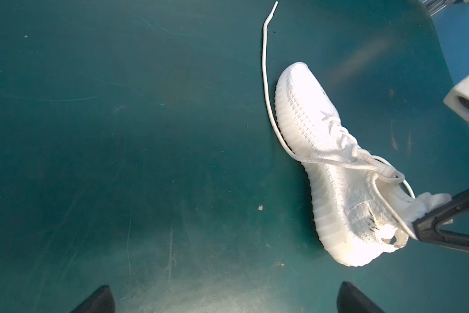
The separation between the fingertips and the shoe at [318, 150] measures 201 mm.
